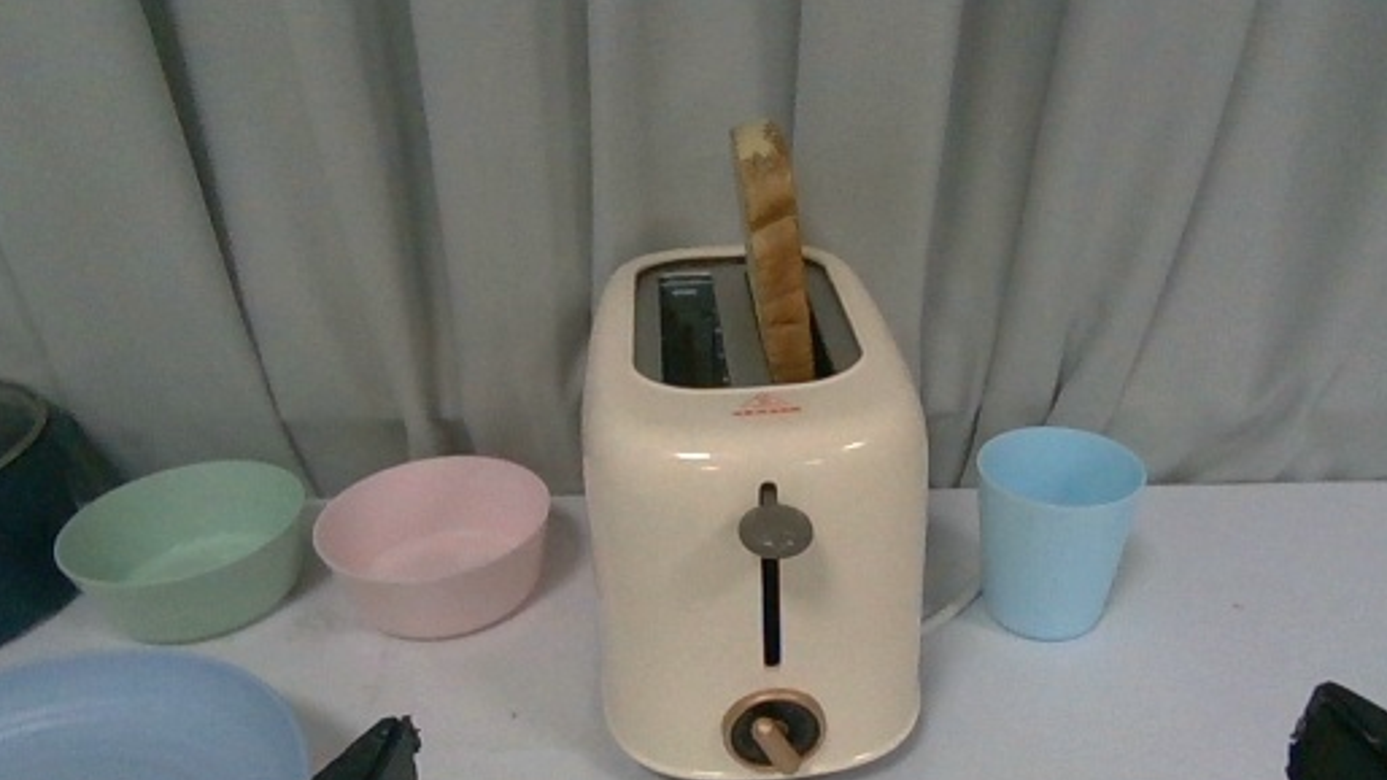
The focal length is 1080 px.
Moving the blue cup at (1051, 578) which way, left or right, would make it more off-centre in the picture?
right
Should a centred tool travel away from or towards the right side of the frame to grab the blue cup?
towards
